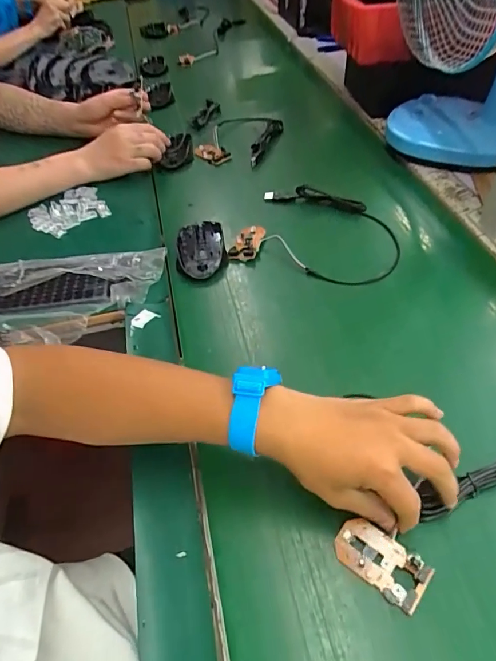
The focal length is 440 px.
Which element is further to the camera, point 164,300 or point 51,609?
point 164,300

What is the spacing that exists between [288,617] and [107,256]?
1.501 feet

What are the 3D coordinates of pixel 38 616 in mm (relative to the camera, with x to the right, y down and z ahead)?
(-179, 244, 374)

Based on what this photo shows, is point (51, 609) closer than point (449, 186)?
Yes

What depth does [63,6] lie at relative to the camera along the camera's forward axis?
4.216ft

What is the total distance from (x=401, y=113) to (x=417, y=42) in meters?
0.12

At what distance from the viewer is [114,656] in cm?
37.7

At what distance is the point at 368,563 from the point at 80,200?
0.63 metres

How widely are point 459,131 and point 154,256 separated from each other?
0.51m

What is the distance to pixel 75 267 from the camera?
55.0 cm

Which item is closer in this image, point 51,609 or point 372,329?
point 51,609

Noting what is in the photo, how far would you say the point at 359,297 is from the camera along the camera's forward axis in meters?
0.55

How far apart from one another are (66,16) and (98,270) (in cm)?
107.9

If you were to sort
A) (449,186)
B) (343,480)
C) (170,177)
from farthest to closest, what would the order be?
1. (170,177)
2. (449,186)
3. (343,480)

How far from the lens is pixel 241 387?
314mm

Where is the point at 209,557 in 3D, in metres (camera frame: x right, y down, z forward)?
(-0.030, 0.175, 0.332)

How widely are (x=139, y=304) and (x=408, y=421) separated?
0.33 metres

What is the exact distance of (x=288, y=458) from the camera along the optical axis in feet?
0.99

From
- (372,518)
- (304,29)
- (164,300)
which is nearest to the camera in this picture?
(372,518)

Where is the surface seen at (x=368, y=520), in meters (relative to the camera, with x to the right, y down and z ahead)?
(0.093, 0.146, 0.325)

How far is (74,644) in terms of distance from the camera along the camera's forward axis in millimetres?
375

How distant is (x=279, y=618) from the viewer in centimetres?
31.3

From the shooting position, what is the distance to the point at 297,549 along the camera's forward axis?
12.88 inches
